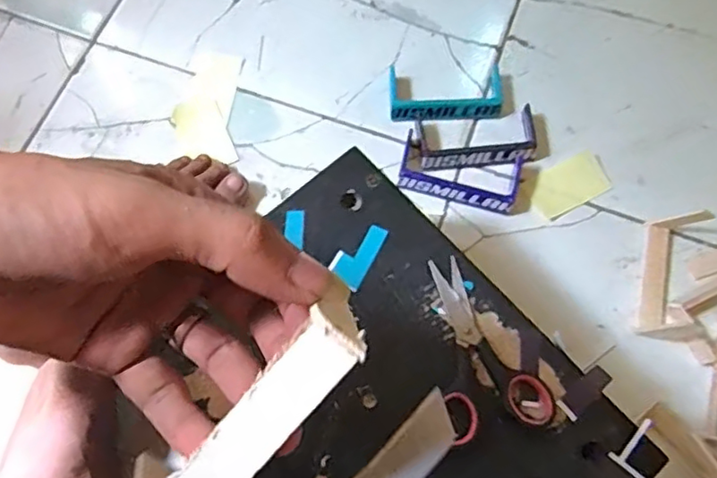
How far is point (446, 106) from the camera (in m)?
0.585
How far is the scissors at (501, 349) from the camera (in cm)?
37.9
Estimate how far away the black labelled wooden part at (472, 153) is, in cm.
57.4
